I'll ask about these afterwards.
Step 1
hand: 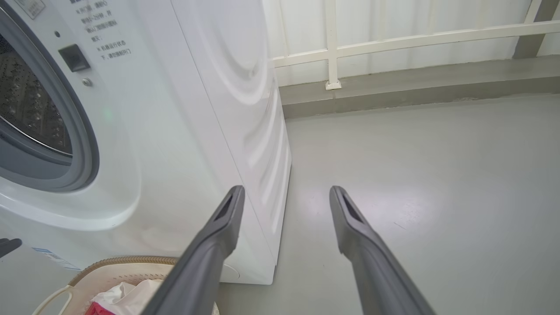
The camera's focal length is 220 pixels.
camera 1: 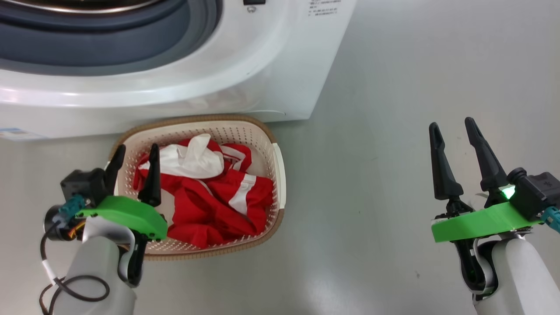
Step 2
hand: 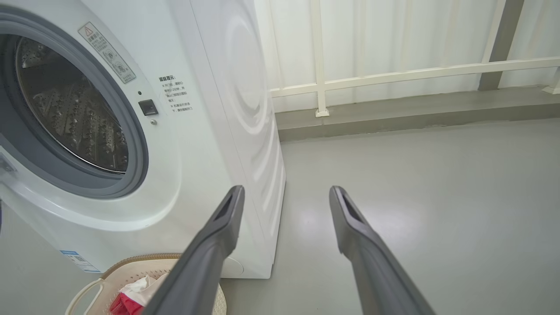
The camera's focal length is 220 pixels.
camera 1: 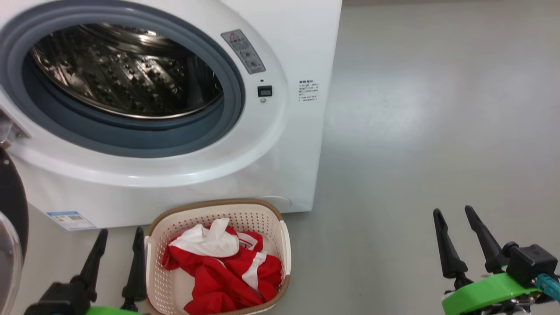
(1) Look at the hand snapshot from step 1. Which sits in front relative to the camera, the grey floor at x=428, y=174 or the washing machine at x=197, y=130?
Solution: The washing machine
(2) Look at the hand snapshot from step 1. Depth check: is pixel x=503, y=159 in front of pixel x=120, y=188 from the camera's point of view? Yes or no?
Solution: No
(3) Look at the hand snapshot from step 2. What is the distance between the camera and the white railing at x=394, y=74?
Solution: 105.3 cm
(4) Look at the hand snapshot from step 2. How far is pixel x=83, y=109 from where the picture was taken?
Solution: 55.7 cm
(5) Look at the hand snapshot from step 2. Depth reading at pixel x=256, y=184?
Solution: 46.3 cm
